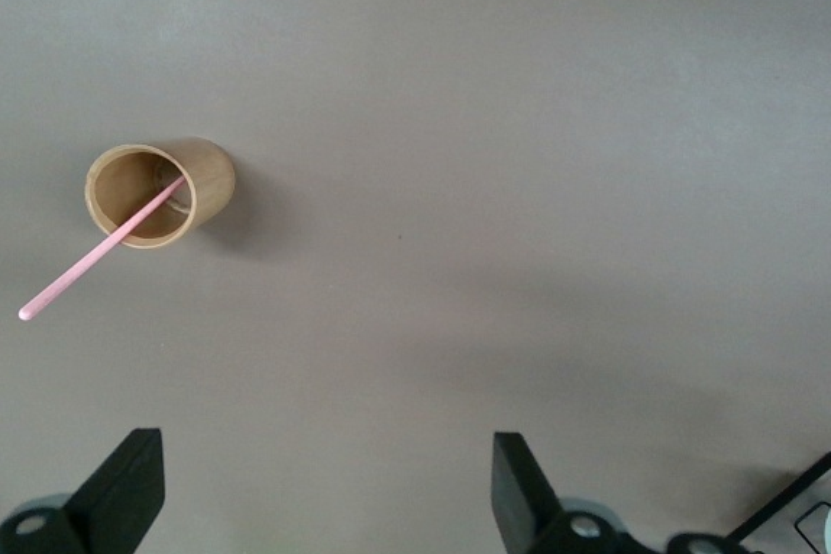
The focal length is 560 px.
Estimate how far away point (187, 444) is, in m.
0.614
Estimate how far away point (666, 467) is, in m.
0.618
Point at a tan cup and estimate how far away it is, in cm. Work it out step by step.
Position in the image: (128, 174)
Endpoints: (87, 202), (234, 185)
Span in the image = sqrt((234 - 87)^2 + (202 - 185)^2) = 148 px
Real span ≈ 13.1 cm
Distance from the camera = focal length * real span / span in the image = 560 * 13.1 / 148 = 49.6 cm
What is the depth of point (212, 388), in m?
0.599
